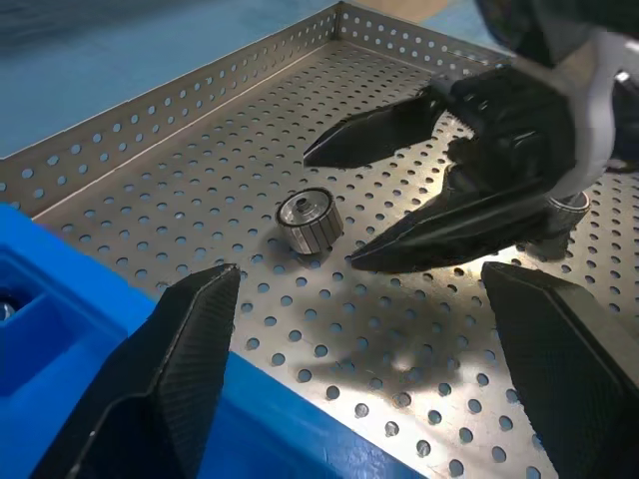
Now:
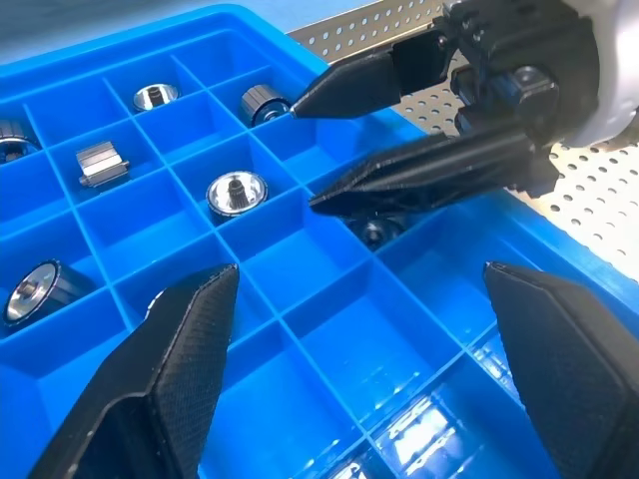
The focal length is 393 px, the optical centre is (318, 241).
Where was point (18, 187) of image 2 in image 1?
out of view
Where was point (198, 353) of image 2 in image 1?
on the gripper
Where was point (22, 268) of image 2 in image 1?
out of view
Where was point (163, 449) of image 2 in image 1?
on the gripper
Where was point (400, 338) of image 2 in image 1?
out of view
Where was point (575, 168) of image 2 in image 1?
hidden
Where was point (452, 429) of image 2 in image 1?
out of view
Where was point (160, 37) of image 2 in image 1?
out of view
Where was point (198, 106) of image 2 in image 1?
out of view
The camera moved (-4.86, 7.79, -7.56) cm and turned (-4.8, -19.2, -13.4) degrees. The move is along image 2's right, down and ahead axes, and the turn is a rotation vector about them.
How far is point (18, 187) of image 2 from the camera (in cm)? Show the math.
In image 1: out of view, so can't triangulate
Estimated depth ≈ 22.2 cm
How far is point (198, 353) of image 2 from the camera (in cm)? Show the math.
In image 1: it moves with the camera, so can't triangulate
Estimated depth ≈ 7.5 cm
